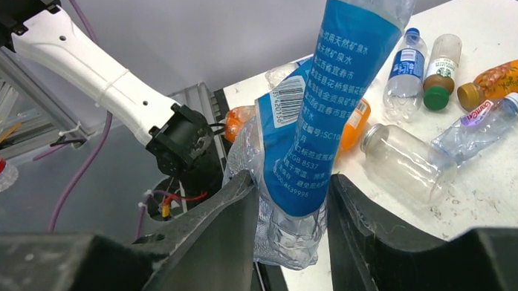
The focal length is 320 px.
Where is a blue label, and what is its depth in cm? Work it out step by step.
Position in the image: (409, 58)
Edge pixels: (393, 63), (423, 64)
Size in the image = √((423 − 393)² + (64 − 63)²) = 30 px
Real size ≈ 5.4 cm
Distance from the camera = focal length × real size / size in the image = 320 × 5.4 / 30 = 57.6 cm
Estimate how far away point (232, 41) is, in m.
0.712
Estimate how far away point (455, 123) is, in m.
0.508
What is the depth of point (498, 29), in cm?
68.1
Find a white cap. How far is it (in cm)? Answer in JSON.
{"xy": [514, 97], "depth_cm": 49.7}
